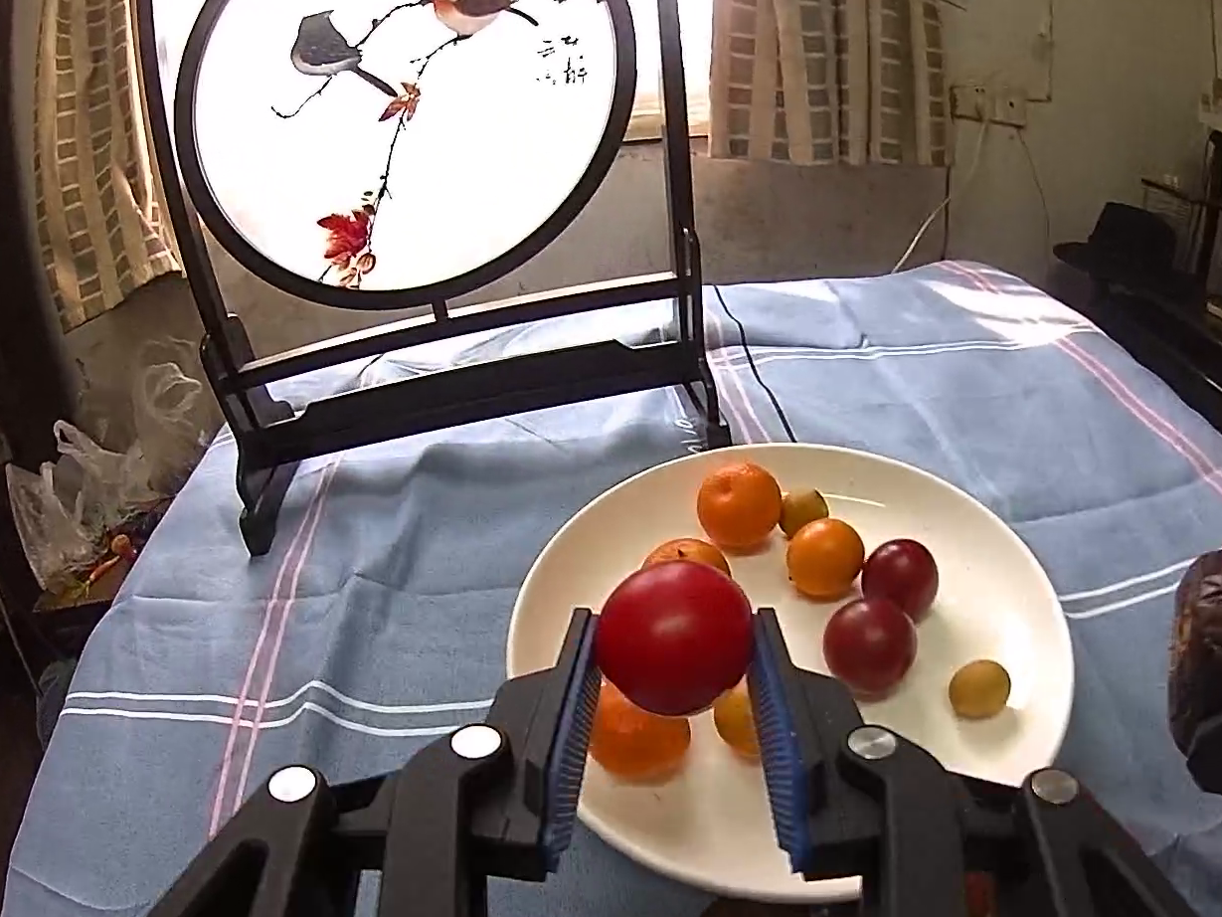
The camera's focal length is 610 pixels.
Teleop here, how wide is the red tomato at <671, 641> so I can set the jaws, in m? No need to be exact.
0.03 meters or so.

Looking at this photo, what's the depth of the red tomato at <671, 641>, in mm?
It's about 103 millimeters away.

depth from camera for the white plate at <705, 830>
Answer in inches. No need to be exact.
Depth: 8 inches.

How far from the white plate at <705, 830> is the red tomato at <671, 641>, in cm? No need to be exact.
15 centimeters or so.

